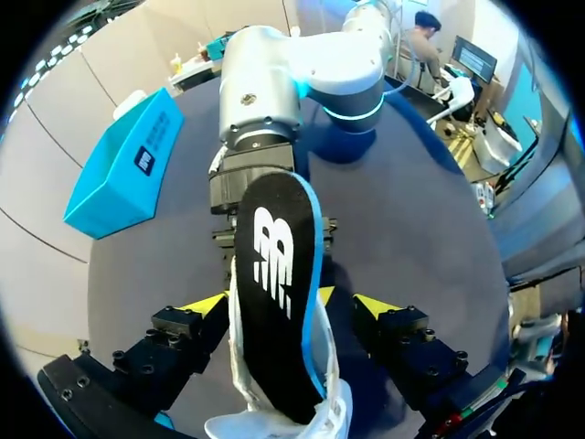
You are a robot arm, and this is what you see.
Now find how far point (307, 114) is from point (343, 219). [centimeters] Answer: Approximately 26.2 centimeters.
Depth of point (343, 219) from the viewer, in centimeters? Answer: Approximately 26.8 centimeters.
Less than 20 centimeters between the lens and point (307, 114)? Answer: No.
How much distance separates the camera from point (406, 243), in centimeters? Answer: Approximately 23.8 centimeters.
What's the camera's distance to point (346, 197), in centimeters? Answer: Approximately 28.1 centimeters.
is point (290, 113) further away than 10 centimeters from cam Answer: Yes.
